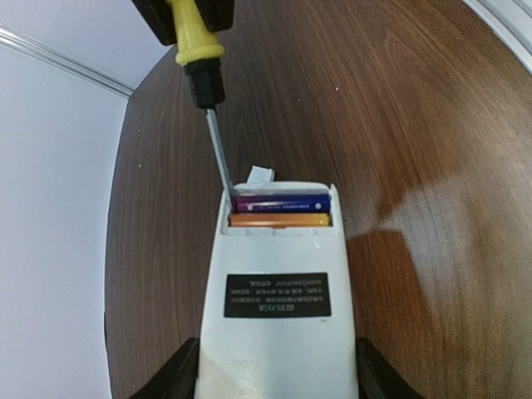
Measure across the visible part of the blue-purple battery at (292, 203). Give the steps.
Physical span ≈ 4.3 cm
Edges: (236, 203), (329, 203)
Span in the image = 329 - 236 = 93 px
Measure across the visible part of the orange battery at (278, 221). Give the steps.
Physical span ≈ 4.2 cm
Edges: (230, 221), (328, 221)
Span in the image = 328 - 230 = 98 px
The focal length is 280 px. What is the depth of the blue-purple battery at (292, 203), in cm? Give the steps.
Depth = focal length · physical span / span in the image = 280 · 4.3 / 93 = 12.9 cm
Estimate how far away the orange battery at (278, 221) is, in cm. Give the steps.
Depth = focal length · physical span / span in the image = 280 · 4.2 / 98 = 12.0 cm
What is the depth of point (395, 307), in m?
0.17
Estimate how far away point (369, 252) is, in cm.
18.7
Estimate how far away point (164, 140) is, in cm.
44.2
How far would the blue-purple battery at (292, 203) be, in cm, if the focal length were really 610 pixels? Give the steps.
Depth = focal length · physical span / span in the image = 610 · 4.3 / 93 = 28.2 cm
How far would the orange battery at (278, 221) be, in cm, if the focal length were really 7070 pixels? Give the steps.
Depth = focal length · physical span / span in the image = 7070 · 4.2 / 98 = 303.0 cm
